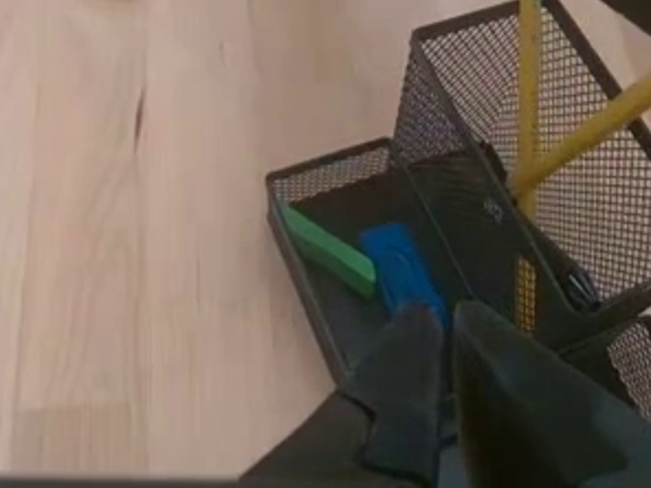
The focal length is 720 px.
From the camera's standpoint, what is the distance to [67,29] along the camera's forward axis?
0.34 m

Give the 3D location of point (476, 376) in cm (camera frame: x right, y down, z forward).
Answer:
(1.9, 1.7, 8.8)

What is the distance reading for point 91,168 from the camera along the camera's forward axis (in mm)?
305

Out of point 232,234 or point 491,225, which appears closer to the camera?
point 491,225

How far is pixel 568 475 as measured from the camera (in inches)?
2.35

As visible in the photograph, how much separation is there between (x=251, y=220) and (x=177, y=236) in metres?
0.03

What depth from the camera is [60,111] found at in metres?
0.32

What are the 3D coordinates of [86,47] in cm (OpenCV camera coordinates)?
(-10.8, -9.0, 33.1)

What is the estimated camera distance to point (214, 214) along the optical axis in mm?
299

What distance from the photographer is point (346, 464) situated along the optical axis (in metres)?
0.06

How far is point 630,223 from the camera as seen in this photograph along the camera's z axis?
8.84 inches

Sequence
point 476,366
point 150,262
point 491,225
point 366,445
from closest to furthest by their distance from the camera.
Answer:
point 366,445 < point 476,366 < point 491,225 < point 150,262

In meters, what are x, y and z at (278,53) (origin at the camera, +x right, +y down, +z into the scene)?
(-0.022, -0.089, 0.335)

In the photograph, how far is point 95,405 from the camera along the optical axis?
0.867 ft

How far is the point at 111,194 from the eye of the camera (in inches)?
11.84

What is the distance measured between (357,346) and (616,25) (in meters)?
0.22

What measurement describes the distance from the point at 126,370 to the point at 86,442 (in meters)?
0.03

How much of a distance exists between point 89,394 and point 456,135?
0.16 metres

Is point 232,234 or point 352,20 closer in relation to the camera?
point 232,234

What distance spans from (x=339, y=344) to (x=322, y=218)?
0.172ft

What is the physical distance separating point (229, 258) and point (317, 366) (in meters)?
0.06

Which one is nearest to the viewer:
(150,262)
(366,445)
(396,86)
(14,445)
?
(366,445)

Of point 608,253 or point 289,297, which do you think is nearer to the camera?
point 608,253
